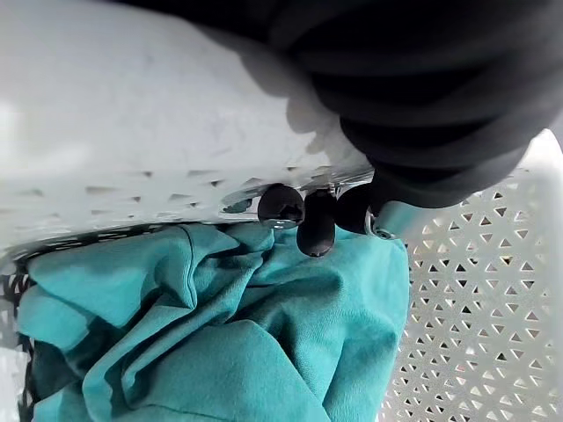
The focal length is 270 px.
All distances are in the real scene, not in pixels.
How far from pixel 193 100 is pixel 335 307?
98 millimetres

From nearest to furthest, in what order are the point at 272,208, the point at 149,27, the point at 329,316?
the point at 149,27 < the point at 272,208 < the point at 329,316

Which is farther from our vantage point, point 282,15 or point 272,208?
point 272,208

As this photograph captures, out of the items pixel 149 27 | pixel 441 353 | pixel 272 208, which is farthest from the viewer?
pixel 441 353

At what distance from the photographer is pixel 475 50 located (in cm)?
3.9

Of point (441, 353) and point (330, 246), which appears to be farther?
point (441, 353)

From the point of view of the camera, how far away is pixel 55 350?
0.380ft

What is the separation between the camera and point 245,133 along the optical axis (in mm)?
58

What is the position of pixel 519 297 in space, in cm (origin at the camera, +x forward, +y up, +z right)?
(15.3, -4.5, 13.4)

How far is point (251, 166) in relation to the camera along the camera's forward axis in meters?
0.067

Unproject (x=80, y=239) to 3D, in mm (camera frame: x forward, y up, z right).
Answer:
(99, -8, -78)

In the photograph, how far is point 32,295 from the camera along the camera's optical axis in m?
0.098

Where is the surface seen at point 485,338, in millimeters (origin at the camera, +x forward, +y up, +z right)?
(168, -76, 124)

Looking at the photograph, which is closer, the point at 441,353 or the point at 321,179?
the point at 321,179

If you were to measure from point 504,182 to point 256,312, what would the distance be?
0.506ft

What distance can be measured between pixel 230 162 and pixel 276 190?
26 millimetres

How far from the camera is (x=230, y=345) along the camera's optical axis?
9.9 cm

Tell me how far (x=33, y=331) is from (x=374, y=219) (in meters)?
0.130

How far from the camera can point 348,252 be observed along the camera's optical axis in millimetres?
130

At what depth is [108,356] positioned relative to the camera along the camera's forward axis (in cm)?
9.6

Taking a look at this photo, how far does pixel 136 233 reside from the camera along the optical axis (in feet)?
0.349

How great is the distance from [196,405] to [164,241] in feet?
0.197

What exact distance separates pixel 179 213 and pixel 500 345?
20.0 centimetres
